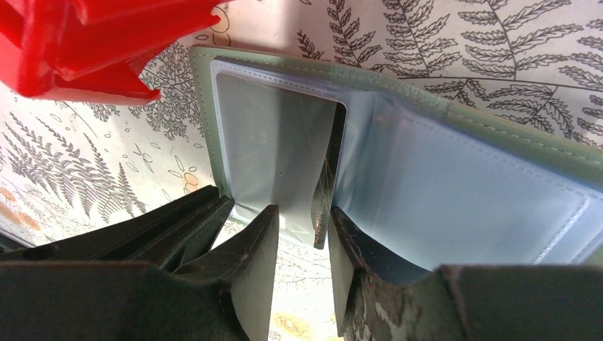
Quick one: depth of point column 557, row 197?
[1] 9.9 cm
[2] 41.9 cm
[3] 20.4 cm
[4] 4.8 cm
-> [1] 9.9 cm
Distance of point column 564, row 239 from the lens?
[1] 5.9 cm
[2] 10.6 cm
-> [2] 10.6 cm
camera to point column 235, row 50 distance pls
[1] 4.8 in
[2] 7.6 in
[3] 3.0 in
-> [1] 4.8 in
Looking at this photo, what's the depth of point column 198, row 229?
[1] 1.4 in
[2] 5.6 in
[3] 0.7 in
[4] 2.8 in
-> [2] 5.6 in
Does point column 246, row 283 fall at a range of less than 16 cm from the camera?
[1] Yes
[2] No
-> [1] Yes
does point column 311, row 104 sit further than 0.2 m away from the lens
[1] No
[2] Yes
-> [1] No
